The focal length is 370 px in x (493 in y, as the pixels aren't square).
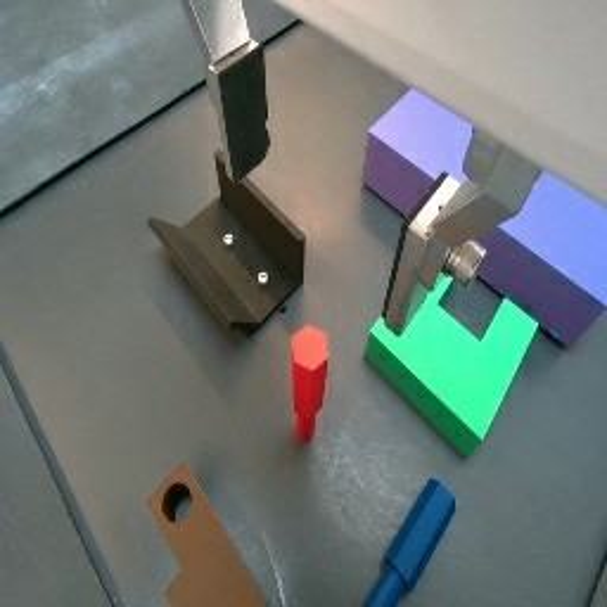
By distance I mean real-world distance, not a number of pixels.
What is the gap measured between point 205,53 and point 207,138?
323mm

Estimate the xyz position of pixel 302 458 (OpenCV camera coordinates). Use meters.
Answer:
(0.004, 0.089, 0.282)

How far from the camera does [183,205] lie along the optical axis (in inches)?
15.65

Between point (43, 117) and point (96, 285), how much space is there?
17.0cm

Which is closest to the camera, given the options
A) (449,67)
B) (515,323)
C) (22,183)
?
(449,67)

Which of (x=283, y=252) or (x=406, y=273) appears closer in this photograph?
(x=406, y=273)

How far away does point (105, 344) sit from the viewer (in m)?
0.324

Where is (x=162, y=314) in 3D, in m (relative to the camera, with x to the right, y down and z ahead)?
(-0.123, 0.008, 0.338)

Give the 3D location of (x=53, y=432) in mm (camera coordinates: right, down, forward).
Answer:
(-192, 77, 289)

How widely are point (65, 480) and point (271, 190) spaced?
27.5 cm

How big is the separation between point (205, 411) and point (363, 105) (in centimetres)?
34.9

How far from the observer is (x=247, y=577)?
221 mm

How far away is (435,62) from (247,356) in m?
0.269

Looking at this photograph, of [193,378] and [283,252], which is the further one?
[283,252]

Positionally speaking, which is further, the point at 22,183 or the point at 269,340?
the point at 22,183

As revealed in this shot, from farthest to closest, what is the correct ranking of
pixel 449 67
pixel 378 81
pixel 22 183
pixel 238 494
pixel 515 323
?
pixel 378 81 > pixel 22 183 > pixel 515 323 > pixel 238 494 > pixel 449 67

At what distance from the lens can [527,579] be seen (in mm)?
248

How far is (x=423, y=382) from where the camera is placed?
0.910ft

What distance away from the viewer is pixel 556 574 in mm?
249

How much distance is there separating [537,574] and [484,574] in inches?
1.40

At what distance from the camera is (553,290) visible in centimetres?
30.3

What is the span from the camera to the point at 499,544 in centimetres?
25.7

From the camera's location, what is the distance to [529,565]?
252 millimetres
